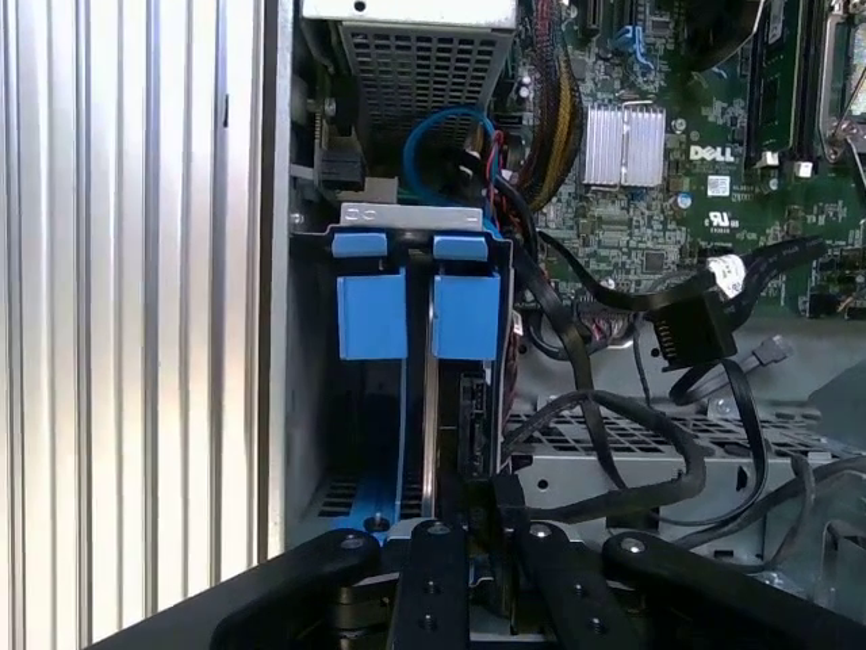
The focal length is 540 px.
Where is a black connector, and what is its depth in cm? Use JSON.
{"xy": [693, 328], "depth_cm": 18.8}
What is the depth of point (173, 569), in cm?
33.1
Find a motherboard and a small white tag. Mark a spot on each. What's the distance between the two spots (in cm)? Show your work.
Motherboard: at (717, 202), depth ≈ 30.5 cm
Small white tag: at (728, 270), depth ≈ 19.8 cm
Gap in the image plane ≈ 7.4 cm
Depth gap = 30.5 − 19.8 = 10.7 cm
Total distance = √(gap in the image plane² + depth gap²) = √(7.4² + 10.7²) = 13.0 cm
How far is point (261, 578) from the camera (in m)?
0.094
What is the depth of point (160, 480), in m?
0.327
